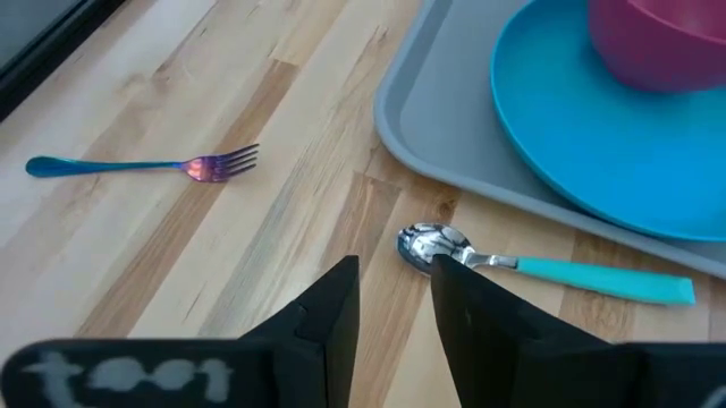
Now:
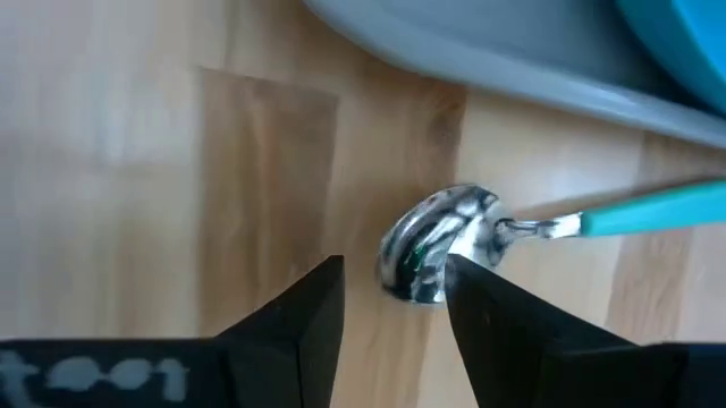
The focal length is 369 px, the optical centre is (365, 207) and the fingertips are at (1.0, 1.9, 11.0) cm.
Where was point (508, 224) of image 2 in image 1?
[473, 254]
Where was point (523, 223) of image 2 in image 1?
[481, 254]
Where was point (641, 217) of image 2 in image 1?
[557, 269]
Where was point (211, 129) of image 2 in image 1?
[351, 191]
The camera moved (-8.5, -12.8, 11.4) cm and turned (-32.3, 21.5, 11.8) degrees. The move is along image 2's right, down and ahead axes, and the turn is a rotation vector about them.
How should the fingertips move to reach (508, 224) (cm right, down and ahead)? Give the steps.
Same point in image 1: (473, 254)
Lens distortion: small
Corrected for the turn = (473, 254) rotated by (32.3, -21.5, -11.8) degrees = (317, 25)
Disparity in y = 25 - 224 = -199 px
Pixels from centre = 25 - 207 = -182 px
Depth = (focal length * move down - pixels from centre * move ahead) / disparity = (369 * (-12.8) - (-182) * 11.4) / (-199) = (-4723.2 - (-2074.8)) / (-199) = -2648.4 / (-199) = 13.3 cm
Right of the camera = (x - centre x) * depth / focal length = (508 - 365) * 13.3 / 369 = 5.2 cm
Down from the camera = (y - centre y) * depth / focal length = (224 - 207) * 13.3 / 369 = 0.6 cm
Offset = (right, down, depth) - fingertips = (5.2, 0.6, 13.3) - (1.0, 1.9, 11.0) = (4.2, -1.3, 2.3) cm
Between the fingers? no
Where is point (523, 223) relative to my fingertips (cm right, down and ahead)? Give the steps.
Same point in image 1: (481, 254)
Lens distortion: small
Corrected for the turn = (481, 254) rotated by (32.3, -21.5, -11.8) degrees = (325, 24)
Disparity in y = 24 - 223 = -199 px
Pixels from centre = 24 - 207 = -183 px
Depth = (focal length * move down - pixels from centre * move ahead) / disparity = (369 * (-12.8) - (-183) * 11.4) / (-199) = (-4723.2 - (-2086.2)) / (-199) = -2637 / (-199) = 13.3 cm
Right of the camera = (x - centre x) * depth / focal length = (523 - 365) * 13.3 / 369 = 5.7 cm
Down from the camera = (y - centre y) * depth / focal length = (223 - 207) * 13.3 / 369 = 0.6 cm
Offset = (right, down, depth) - fingertips = (5.7, 0.6, 13.3) - (1.0, 1.9, 11.0) = (4.7, -1.3, 2.3) cm
Between the fingers? no
